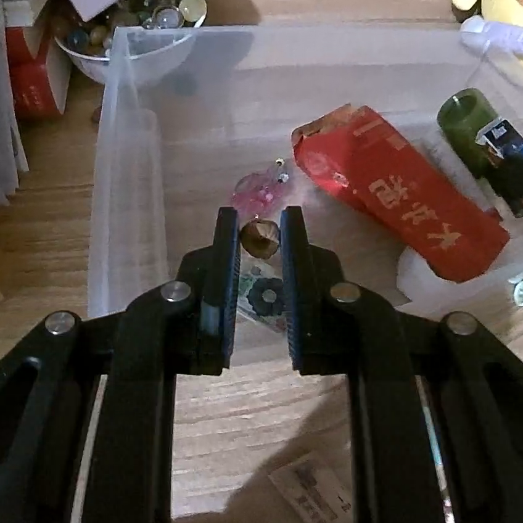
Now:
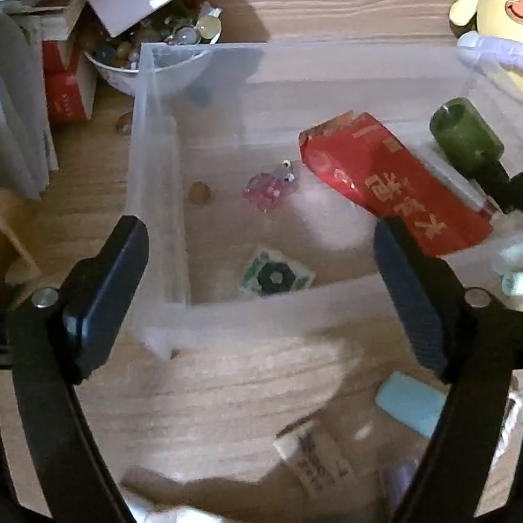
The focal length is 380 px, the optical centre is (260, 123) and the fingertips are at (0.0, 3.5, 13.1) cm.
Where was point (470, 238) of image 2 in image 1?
[487, 249]
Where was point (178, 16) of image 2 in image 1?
out of view
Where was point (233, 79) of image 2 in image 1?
[220, 66]
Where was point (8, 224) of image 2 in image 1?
out of view
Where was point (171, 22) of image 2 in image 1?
[151, 3]
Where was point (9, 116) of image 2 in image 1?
out of view
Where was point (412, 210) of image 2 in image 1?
[423, 218]
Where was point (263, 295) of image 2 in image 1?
[254, 316]
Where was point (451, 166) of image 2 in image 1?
[462, 165]
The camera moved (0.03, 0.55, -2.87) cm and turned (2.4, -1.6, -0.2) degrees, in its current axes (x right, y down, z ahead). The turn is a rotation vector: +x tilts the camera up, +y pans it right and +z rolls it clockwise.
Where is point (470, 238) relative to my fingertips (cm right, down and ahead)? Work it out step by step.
Match in image 1: (487, 249)
Lens distortion: too large to triangulate
Depth ≈ 18.8 cm
Right of the camera ≈ 12.1 cm
Down from the camera ≈ 6.6 cm
From the fingertips = (right, down, depth) − fingertips = (12.1, 6.6, 18.8) − (0.0, 3.5, 13.1) = (12.1, 3.1, 5.7) cm
If I closed now, would that point be between the fingertips? no
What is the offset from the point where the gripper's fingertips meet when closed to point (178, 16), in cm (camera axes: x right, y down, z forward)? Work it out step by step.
Match in image 1: out of view, so can't triangulate
Depth ≈ 28.0 cm
Right of the camera ≈ -6.4 cm
Down from the camera ≈ -8.3 cm
From the fingertips = (right, down, depth) − fingertips = (-6.4, -8.3, 28.0) − (0.0, 3.5, 13.1) = (-6.4, -11.8, 14.9) cm
If I closed now, would that point be between the fingertips? no
